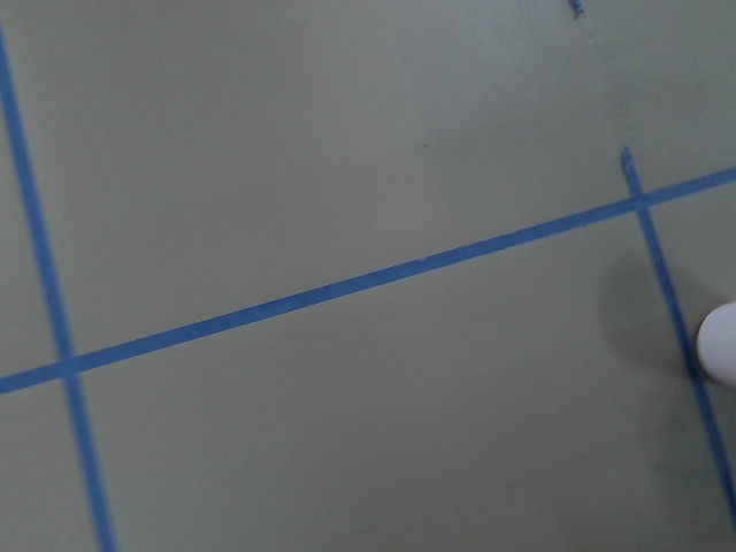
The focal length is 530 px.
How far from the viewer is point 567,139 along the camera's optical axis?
38.7cm

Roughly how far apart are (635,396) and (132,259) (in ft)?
1.15

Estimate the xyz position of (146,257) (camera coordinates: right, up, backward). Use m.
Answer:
(-0.142, 0.014, -0.343)

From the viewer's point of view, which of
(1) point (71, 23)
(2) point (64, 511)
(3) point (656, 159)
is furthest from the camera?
(3) point (656, 159)

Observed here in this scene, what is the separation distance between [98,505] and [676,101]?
0.49 m

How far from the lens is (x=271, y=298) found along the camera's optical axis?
350 mm

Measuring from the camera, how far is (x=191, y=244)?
34.8cm

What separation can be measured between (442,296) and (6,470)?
0.29 m

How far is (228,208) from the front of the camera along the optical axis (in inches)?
13.90

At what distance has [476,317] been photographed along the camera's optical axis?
1.196ft

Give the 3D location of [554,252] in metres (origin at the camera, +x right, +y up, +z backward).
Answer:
(0.131, 0.019, -0.377)

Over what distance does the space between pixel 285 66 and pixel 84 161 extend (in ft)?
0.48

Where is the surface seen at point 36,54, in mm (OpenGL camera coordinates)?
(-219, 148, -350)

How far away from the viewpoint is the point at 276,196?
0.36m

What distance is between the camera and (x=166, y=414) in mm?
334

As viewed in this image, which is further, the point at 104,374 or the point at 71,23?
the point at 71,23

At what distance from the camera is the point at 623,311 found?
37.7 cm

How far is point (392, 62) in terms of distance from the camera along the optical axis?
1.243 feet

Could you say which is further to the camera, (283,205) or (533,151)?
(533,151)

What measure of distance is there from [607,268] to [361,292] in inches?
6.95

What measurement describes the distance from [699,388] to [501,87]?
10.07 inches

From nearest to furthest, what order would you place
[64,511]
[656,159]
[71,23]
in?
[64,511] < [71,23] < [656,159]

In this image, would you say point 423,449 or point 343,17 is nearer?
point 423,449
